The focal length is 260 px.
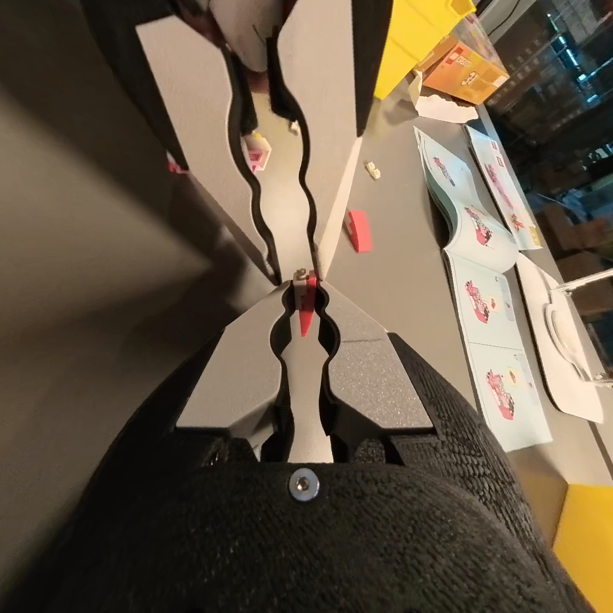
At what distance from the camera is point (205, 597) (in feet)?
0.125

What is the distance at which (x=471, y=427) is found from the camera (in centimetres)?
6.4

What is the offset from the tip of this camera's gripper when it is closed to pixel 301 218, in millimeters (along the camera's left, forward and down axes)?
(3, 34, -51)

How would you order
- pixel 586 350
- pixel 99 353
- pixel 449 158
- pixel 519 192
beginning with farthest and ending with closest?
1. pixel 519 192
2. pixel 586 350
3. pixel 449 158
4. pixel 99 353

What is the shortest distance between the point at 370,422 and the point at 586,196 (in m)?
5.451

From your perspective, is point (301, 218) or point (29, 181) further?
point (301, 218)

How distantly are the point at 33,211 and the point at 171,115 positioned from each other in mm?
76

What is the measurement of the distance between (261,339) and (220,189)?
0.208 ft

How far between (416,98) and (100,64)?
0.326 m

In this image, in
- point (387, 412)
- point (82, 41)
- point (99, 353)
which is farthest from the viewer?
point (82, 41)

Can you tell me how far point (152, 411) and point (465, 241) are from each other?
312 mm

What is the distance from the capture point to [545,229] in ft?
7.696

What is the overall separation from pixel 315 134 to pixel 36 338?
13.1cm

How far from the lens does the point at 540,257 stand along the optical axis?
17.58 inches

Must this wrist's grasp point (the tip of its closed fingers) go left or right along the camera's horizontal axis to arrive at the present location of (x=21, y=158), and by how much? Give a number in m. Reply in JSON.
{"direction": "left", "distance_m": 0.124}

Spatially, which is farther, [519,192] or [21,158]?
[519,192]

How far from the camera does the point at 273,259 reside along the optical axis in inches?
4.81

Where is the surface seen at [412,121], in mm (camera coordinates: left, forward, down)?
(-141, 343, -247)

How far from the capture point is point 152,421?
6.6 cm

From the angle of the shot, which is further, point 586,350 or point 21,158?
point 586,350

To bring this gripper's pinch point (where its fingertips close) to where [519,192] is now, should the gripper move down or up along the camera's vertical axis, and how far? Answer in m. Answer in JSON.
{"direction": "up", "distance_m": 0.210}

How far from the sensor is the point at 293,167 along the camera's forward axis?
0.654 feet

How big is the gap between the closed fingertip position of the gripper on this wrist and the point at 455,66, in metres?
0.479

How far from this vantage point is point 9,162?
0.110 m

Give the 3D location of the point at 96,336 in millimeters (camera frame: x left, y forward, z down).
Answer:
(88, 107, 13)

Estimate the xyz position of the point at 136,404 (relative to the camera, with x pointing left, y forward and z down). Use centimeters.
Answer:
(7.1, 10.7, 4.1)

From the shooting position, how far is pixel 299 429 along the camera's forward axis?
13.9 centimetres
